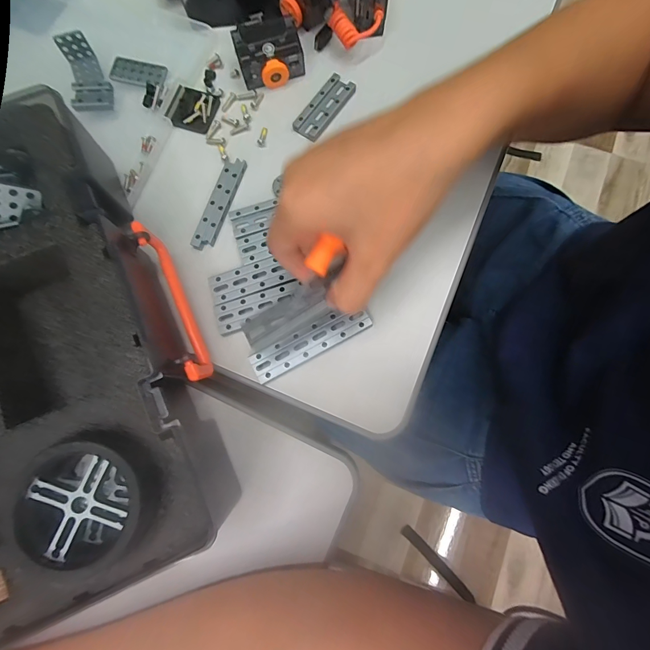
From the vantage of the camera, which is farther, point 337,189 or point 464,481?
point 464,481

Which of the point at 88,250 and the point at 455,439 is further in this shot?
the point at 455,439

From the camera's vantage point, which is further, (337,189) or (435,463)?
(435,463)

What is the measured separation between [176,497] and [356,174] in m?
0.196

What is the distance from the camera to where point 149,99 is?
319 mm

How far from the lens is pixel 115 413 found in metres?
0.205

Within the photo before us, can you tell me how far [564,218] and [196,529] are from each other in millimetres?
504

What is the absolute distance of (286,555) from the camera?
248mm

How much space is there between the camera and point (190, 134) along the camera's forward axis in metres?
0.321

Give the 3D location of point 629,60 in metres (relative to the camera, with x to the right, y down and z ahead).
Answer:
(0.192, -0.167, 0.226)

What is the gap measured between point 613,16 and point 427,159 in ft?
0.603

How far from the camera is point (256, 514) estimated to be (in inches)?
9.92

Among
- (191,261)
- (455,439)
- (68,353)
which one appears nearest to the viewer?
(68,353)

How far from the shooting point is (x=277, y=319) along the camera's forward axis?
0.239 metres

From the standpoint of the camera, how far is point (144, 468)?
199 mm

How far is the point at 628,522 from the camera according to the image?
7.29 inches

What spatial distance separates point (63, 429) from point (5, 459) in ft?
0.108

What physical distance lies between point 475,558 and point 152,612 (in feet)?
2.585

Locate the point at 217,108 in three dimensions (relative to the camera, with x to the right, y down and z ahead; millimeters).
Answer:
(-98, -197, 326)

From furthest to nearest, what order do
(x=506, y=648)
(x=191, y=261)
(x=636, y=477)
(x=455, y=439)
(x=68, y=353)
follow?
(x=455, y=439) → (x=191, y=261) → (x=68, y=353) → (x=636, y=477) → (x=506, y=648)

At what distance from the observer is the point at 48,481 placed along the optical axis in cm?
18.4

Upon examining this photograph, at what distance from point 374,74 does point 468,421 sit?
365 mm

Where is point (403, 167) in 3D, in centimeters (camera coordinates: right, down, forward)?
(3.6, -7.3, 16.5)
